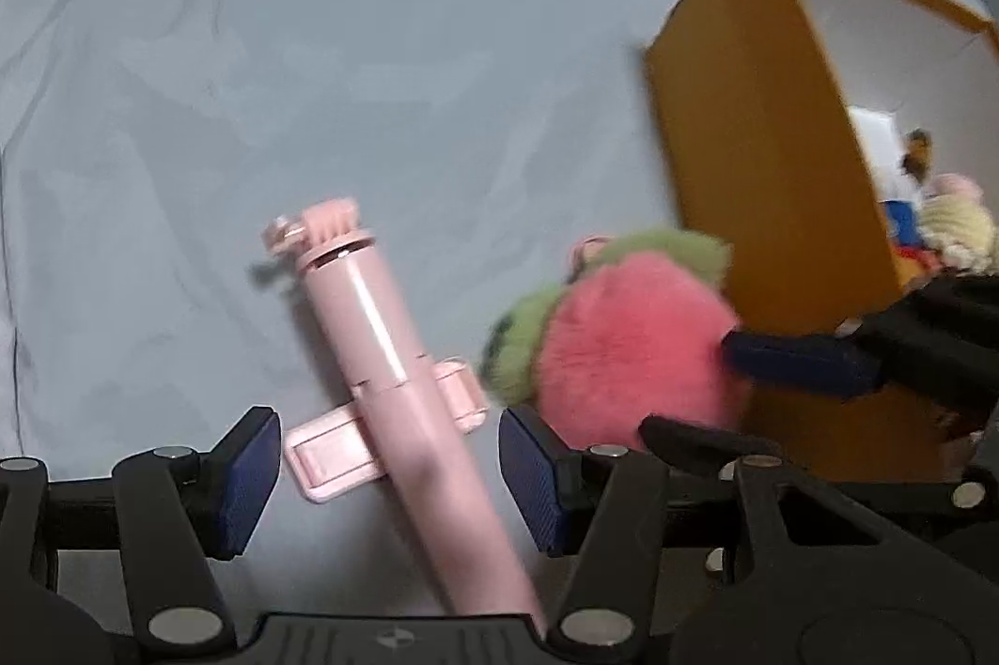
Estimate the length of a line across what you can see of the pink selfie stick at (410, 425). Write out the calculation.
Physical size: about 2.7 cm
Edges: (372, 444), (447, 408)
Size in the image = sqrt((447 - 372)^2 + (444 - 408)^2) = 83 px
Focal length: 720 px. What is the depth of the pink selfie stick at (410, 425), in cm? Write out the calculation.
Depth = focal length * physical size / size in the image = 720 * 2.7 / 83 = 23.4 cm
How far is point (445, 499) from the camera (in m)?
0.225
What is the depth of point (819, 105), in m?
0.227
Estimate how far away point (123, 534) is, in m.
0.086
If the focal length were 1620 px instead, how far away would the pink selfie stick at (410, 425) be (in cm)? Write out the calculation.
Depth = focal length * physical size / size in the image = 1620 * 2.7 / 83 = 52.7 cm
